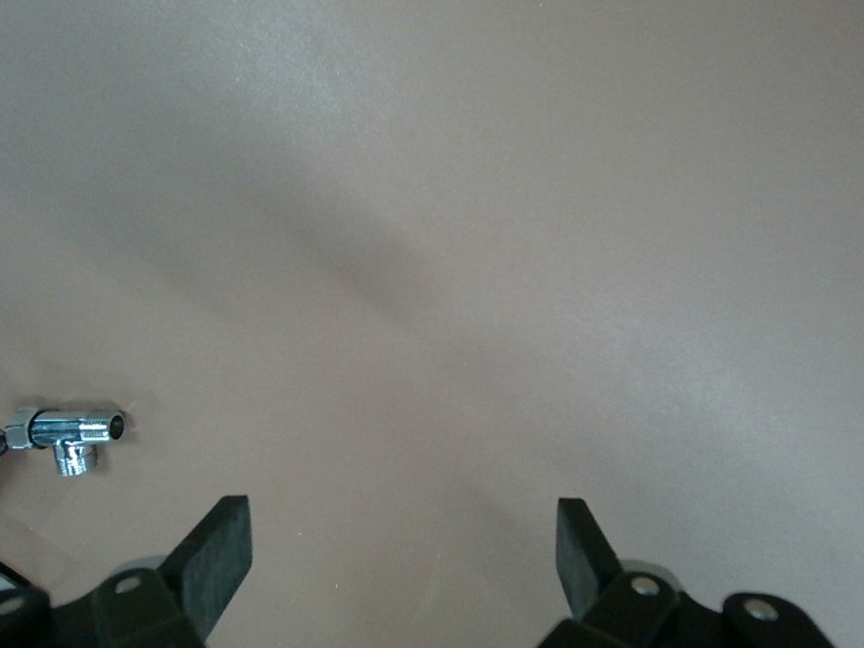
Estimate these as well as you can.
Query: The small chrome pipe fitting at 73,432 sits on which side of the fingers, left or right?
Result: The answer is left.
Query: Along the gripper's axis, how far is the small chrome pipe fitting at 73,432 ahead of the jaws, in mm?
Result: Estimated 133 mm.
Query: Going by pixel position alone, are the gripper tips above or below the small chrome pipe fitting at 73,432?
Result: The gripper tips appear below the small chrome pipe fitting at 73,432 in the picture.
